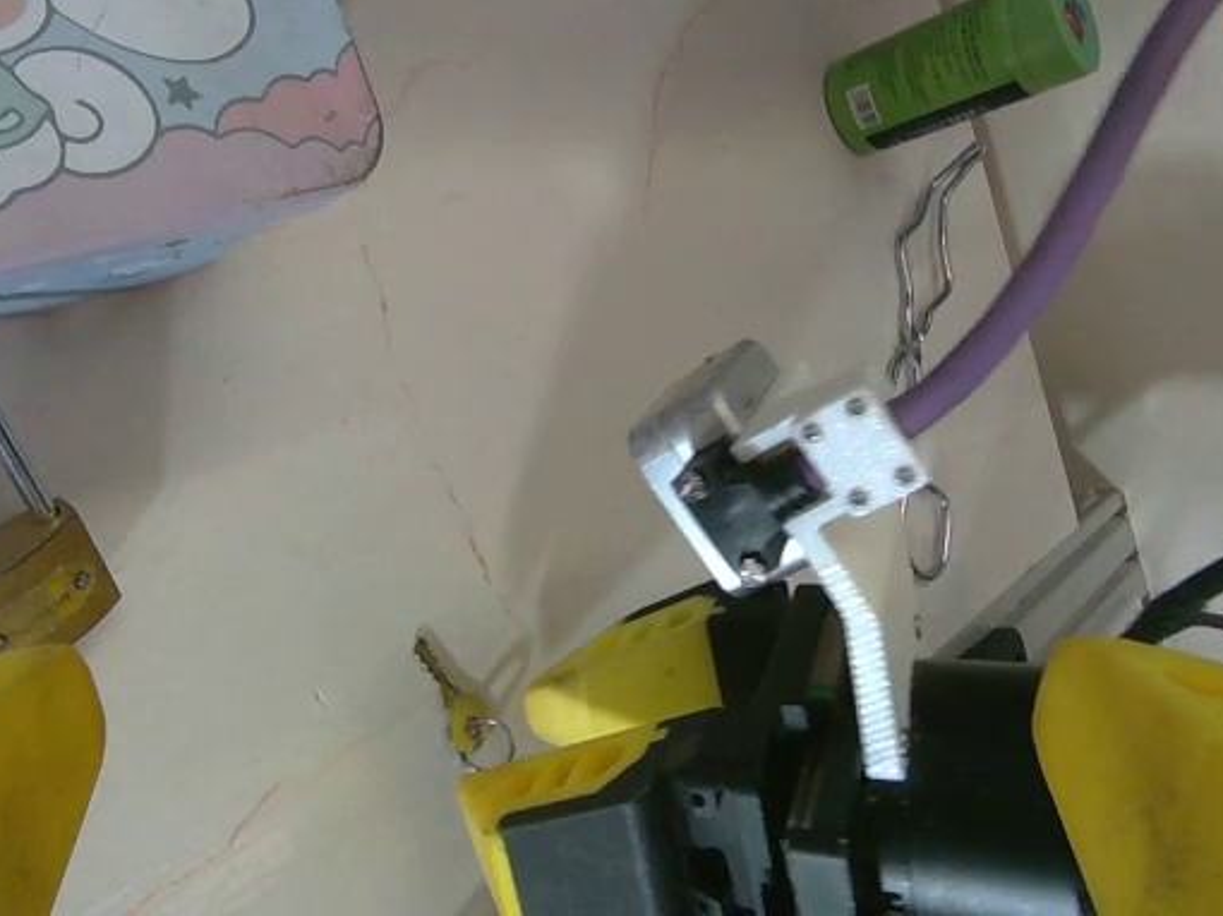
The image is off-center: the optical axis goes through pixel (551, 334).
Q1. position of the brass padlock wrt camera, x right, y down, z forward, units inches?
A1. (-3.9, 1.8, 7.0)

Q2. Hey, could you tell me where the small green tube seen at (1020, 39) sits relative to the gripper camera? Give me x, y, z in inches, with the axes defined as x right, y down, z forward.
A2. (7.6, -4.8, 15.2)

